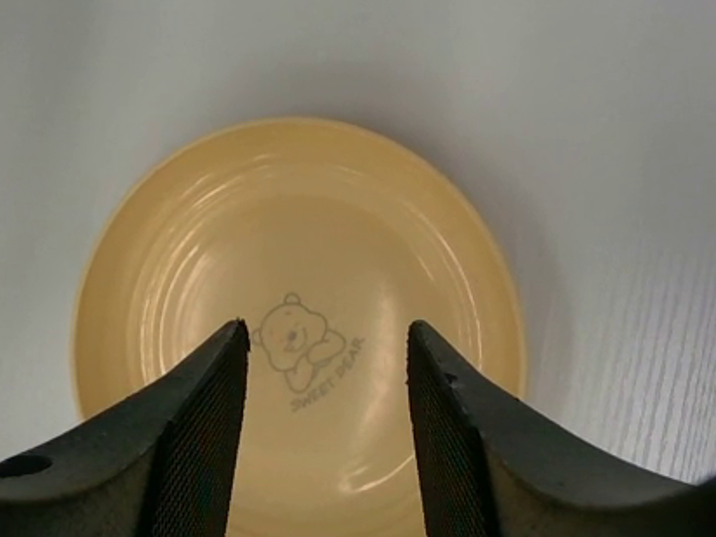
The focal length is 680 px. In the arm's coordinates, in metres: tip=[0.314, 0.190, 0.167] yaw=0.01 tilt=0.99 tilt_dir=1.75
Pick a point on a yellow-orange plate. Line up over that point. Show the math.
Yellow-orange plate: pixel (315, 232)
Spot straight below the gripper: (415, 318)
Gap right in the image ≈ -0.043 m
Gap up in the image ≈ 0.037 m
Image right, in the arm's axes = (cos(yaw), sin(yaw)) = (cos(0.01), sin(0.01)) = (1.000, 0.010)
Image up, in the arm's axes = (-sin(yaw), cos(yaw)) = (-0.010, 1.000)
Move = gap right * image right + gap up * image up = -0.043 * (1.000, 0.010) + 0.037 * (-0.010, 1.000) = (-0.043, 0.037) m
Goal = tip + move = (0.314, 0.190) + (-0.043, 0.037) = (0.271, 0.227) m
Length of the move = sqrt((-0.043)^2 + 0.037^2) = 0.057 m
Lined up already (within 0.02 m)? 0.057 >= 0.02, so no
